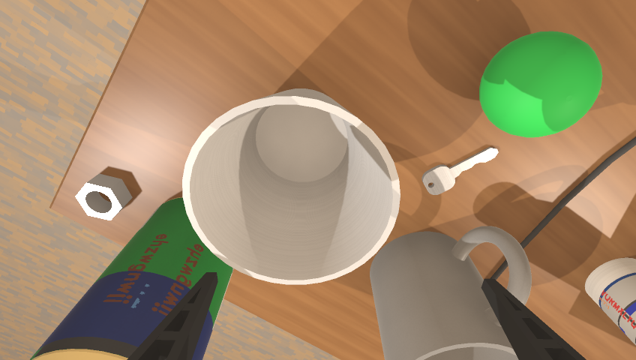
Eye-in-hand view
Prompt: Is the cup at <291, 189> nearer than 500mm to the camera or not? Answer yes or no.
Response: yes

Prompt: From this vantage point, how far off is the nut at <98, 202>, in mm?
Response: 224mm

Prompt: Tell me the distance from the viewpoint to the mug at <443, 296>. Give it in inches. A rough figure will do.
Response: 7in

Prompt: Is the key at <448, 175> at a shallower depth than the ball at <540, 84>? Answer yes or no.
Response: no

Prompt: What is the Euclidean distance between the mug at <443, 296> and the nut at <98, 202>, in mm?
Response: 229mm

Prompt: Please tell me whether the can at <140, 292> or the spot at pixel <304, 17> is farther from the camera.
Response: the spot at pixel <304, 17>

